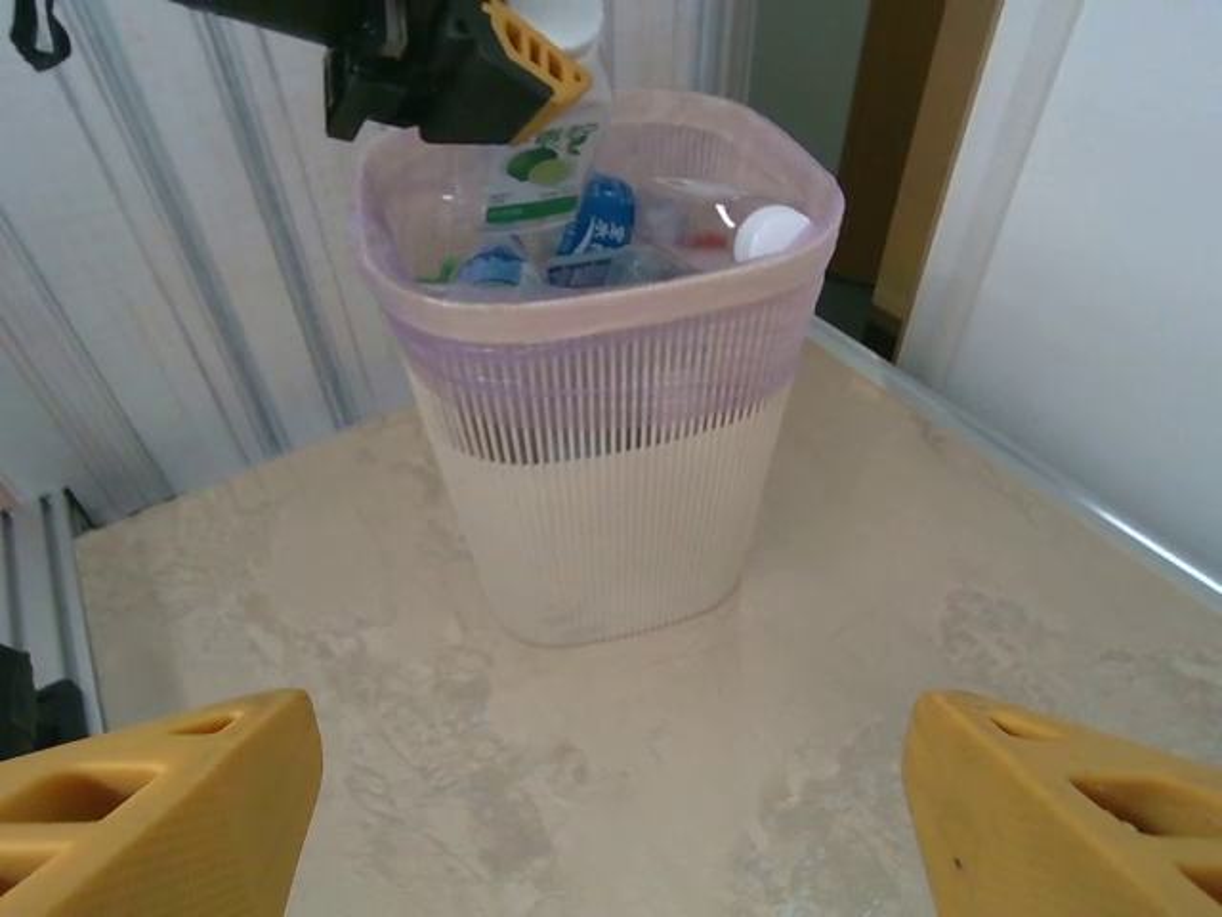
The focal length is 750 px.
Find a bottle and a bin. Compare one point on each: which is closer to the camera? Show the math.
Bottle: at (537, 176), depth: about 47.5 cm
Bin: at (604, 425), depth: about 37.3 cm
Compare the depths: 37.3 < 47.5
Answer: bin
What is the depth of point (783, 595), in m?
0.571
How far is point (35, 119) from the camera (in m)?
0.517
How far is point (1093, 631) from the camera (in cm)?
54.0
